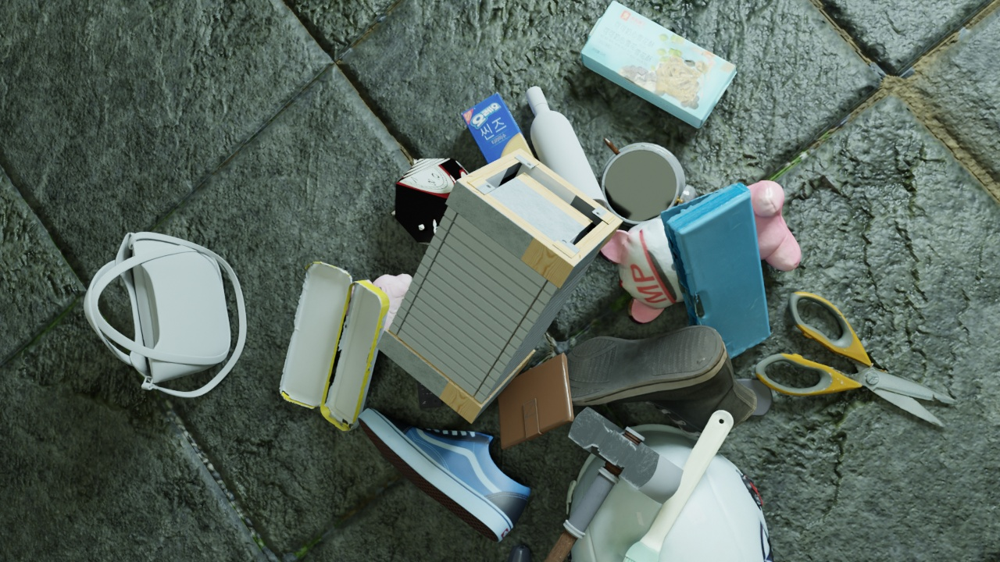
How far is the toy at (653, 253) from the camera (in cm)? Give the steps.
Edges: (603, 256), (784, 190)
True span across the view ~ 22.4 cm
Span in the image = sqrt((784 - 603)**2 + (256 - 190)**2) = 193 px
Focal length ~ 720 px
Depth = focal length * true span / span in the image = 720 * 22.4 / 193 = 83.6 cm
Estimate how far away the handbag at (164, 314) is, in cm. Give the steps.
Edges: (164, 234), (164, 392)
True span across the view ~ 20.1 cm
Span in the image = 392 - 234 = 158 px
Depth = focal length * true span / span in the image = 720 * 20.1 / 158 = 91.6 cm
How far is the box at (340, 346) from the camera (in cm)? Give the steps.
Edges: (368, 280), (332, 424)
True span across the view ~ 19.3 cm
Span in the image = sqrt((368 - 332)**2 + (424 - 280)**2) = 148 px
Depth = focal length * true span / span in the image = 720 * 19.3 / 148 = 93.9 cm
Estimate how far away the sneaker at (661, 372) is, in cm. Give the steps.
Edges: (574, 407), (747, 387)
True span across the view ~ 20.4 cm
Span in the image = sqrt((747 - 574)**2 + (407 - 387)**2) = 174 px
Depth = focal length * true span / span in the image = 720 * 20.4 / 174 = 84.4 cm
